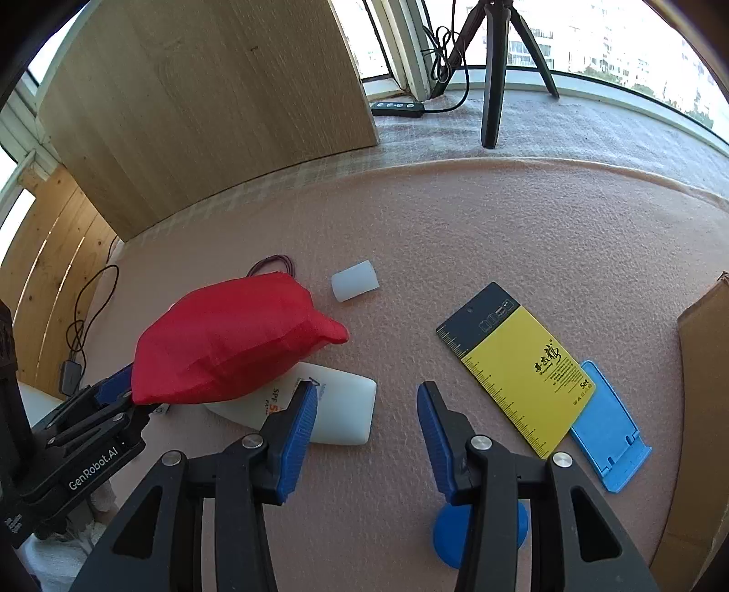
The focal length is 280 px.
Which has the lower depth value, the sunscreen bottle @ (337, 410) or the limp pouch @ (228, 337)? Checking the sunscreen bottle @ (337, 410) against the limp pouch @ (228, 337), the one with less depth is the limp pouch.
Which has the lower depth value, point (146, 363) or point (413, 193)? Checking point (146, 363) against point (413, 193), the one with less depth is point (146, 363).
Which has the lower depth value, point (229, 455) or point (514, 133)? Checking point (229, 455) against point (514, 133), the one with less depth is point (229, 455).
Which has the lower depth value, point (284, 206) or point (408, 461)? Checking point (284, 206) against point (408, 461), the one with less depth is point (408, 461).
